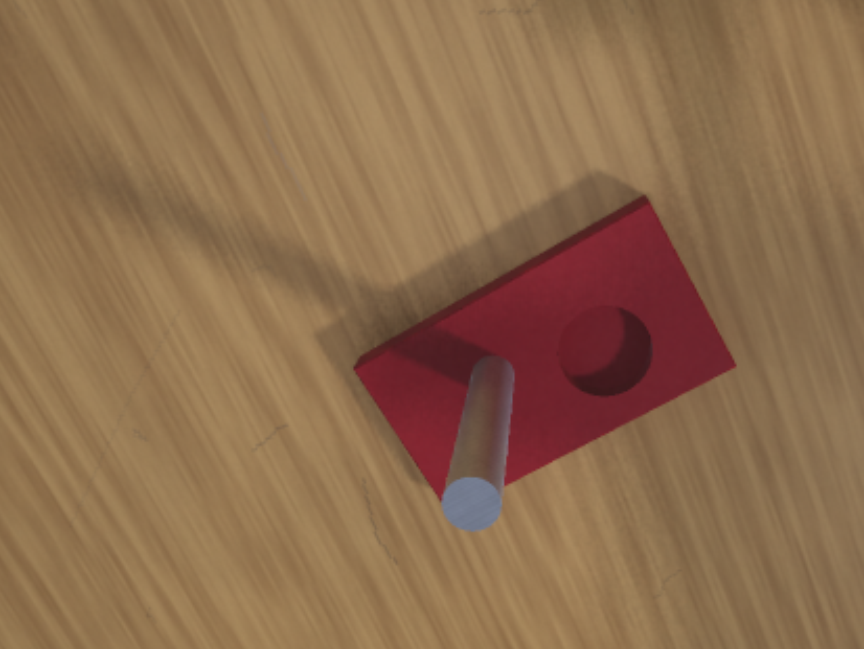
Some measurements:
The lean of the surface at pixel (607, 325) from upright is 90°.
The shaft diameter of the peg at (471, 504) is 0.4 inches.
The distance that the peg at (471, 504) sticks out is 2.7 inches.
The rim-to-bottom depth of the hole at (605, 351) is 0.2 inches.
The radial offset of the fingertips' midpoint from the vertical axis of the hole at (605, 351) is 0.4 inches.
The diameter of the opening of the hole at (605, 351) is 0.9 inches.
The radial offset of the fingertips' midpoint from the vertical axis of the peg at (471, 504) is 0.7 inches.
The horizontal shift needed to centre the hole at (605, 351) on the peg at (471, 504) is 1.1 inches.
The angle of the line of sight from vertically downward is 17°.
